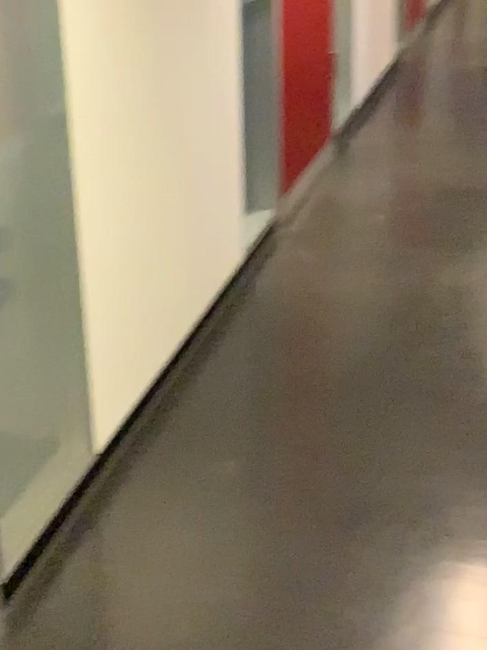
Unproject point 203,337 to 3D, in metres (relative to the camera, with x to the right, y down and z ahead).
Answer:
(-0.12, 0.04, 3.36)

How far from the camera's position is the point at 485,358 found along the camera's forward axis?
321cm

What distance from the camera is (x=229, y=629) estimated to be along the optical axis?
2.22 metres

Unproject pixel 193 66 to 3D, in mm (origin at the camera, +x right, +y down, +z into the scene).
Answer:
(-145, -750, 3158)

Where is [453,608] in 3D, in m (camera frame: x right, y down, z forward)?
(0.41, 0.55, 2.26)

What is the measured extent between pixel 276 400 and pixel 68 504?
0.71 m

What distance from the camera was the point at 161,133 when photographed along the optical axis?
116 inches

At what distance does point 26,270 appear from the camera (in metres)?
2.33

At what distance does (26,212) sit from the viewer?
2.33 meters

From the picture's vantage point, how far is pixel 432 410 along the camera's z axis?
2950mm

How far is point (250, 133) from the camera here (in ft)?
13.1

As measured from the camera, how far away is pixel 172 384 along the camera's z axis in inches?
122

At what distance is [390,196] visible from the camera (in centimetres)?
450
